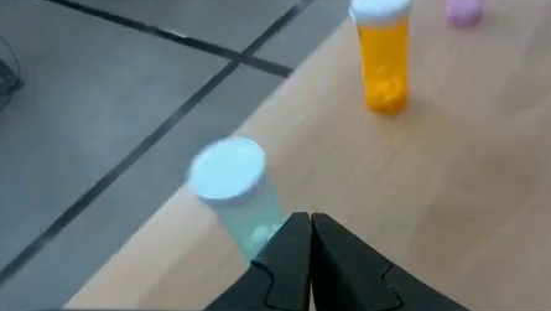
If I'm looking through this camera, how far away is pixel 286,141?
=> 8.7 in.
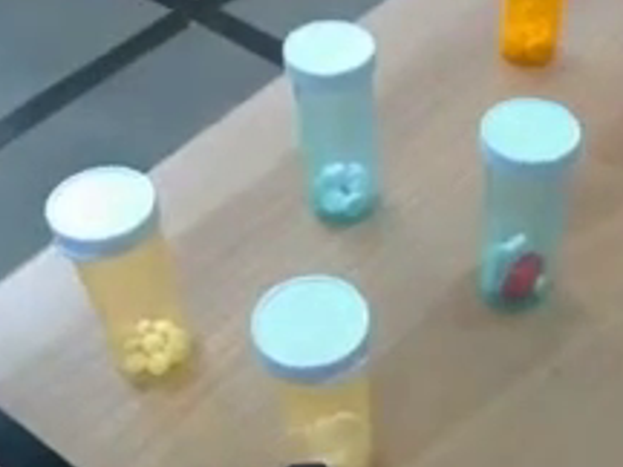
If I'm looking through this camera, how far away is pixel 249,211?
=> 12.8 in.
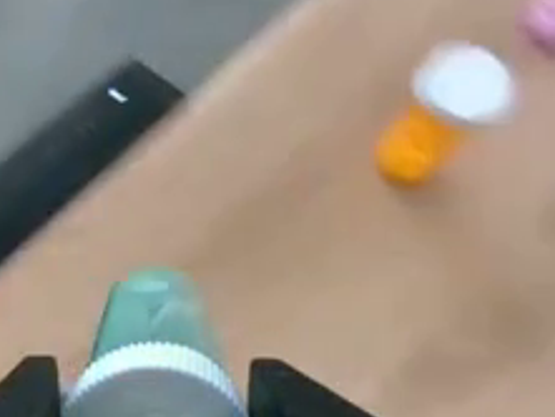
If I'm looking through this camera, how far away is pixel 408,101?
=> 13.3 in.
